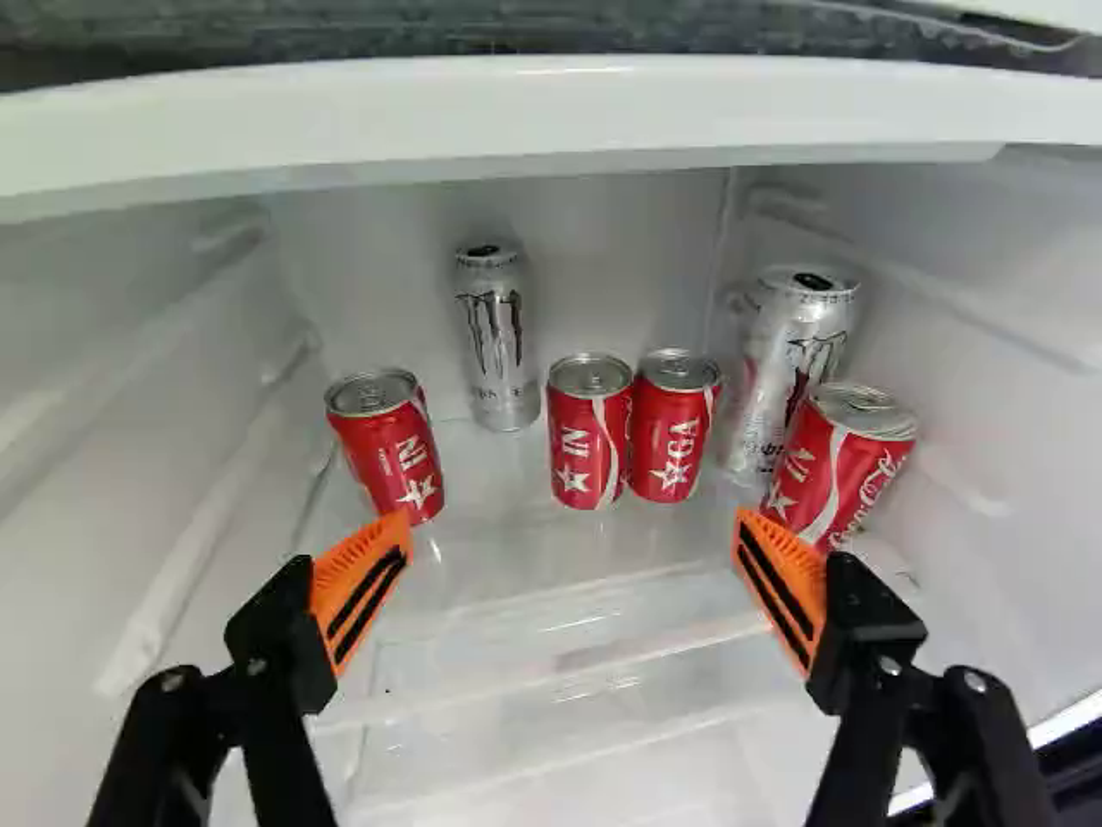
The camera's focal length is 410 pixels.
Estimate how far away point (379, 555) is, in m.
0.154
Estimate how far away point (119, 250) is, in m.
0.171
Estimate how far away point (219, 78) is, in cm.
7.0
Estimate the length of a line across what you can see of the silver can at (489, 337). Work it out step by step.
Real span ≈ 5.4 cm
Endpoints: (463, 340), (530, 334)
Span in the image = √((530 - 463)² + (340 - 334)²) = 67 px
